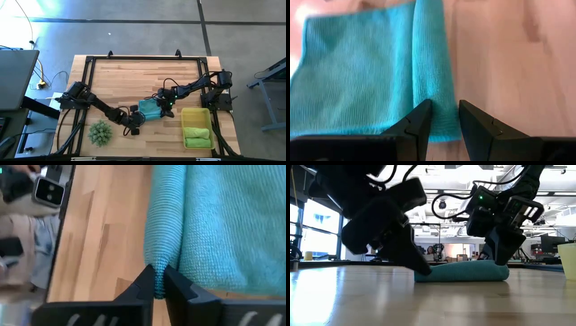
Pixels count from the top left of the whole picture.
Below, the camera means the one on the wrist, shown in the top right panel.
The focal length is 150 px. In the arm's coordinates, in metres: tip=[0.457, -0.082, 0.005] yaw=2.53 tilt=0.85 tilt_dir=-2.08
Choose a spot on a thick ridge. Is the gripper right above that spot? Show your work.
Thick ridge: pixel (431, 58)
Where the gripper would land: (447, 107)
Gap right in the image ≈ -0.011 m
Gap up in the image ≈ 0.036 m
Image right, in the arm's axes = (cos(yaw), sin(yaw)) = (cos(2.53), sin(2.53)) = (-0.819, 0.574)
Image up, in the arm's axes = (-sin(yaw), cos(yaw)) = (-0.574, -0.819)
Move = gap right · image right + gap up · image up = -0.011 · (-0.819, 0.574) + 0.036 · (-0.574, -0.819) = (-0.012, -0.036) m
Goal = tip + move = (0.457, -0.082) + (-0.012, -0.036) = (0.445, -0.118) m
Distance to move = √((-0.012)² + (-0.036)²) = 0.038 m
Lined up (within 0.02 m)? 0.038 ≥ 0.02, so no
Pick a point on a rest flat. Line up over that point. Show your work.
Rest flat: pixel (357, 76)
Where the gripper would land: (447, 107)
Gap right in the image ≈ -0.087 m
Gap up in the image ≈ 0.037 m
Image right, in the arm's axes = (cos(yaw), sin(yaw)) = (cos(2.53), sin(2.53)) = (-0.819, 0.574)
Image up, in the arm's axes = (-sin(yaw), cos(yaw)) = (-0.574, -0.819)
Move = gap right · image right + gap up · image up = -0.087 · (-0.819, 0.574) + 0.037 · (-0.574, -0.819) = (0.050, -0.080) m
Goal = tip + move = (0.457, -0.082) + (0.050, -0.080) = (0.507, -0.162) m
Distance to move = √(0.050² + (-0.080)²) = 0.094 m
Lined up before the move (within 0.02 m)? 0.094 ≥ 0.02, so no
